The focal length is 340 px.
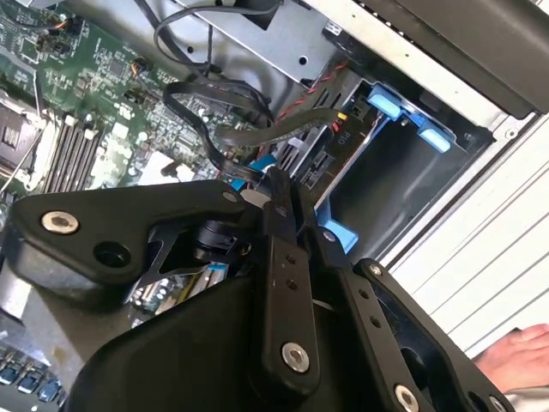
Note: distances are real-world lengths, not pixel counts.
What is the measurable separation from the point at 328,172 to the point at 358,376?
5.22 inches

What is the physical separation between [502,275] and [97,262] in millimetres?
426

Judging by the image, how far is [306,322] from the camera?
76 millimetres

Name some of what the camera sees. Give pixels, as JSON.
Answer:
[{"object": "flat dark cable connector", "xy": [257, 195]}, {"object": "black cable", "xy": [267, 128]}]

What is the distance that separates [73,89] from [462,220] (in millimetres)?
406

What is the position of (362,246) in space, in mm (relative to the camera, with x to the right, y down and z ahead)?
(60, 28, 227)

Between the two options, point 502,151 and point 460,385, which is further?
point 502,151

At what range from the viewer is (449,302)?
0.396 m

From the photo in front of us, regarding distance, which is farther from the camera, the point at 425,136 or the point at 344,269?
the point at 425,136

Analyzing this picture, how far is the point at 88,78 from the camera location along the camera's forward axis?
1.023 ft

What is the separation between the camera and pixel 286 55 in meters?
0.215

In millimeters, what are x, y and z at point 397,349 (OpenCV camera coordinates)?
(29, 34, 78)

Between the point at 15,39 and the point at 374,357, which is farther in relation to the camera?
the point at 15,39

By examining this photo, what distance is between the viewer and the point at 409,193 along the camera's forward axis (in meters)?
0.212

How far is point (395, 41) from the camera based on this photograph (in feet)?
0.469

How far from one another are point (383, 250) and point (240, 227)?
4.77 inches

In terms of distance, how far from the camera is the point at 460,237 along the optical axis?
359 millimetres

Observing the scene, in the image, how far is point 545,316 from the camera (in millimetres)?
534
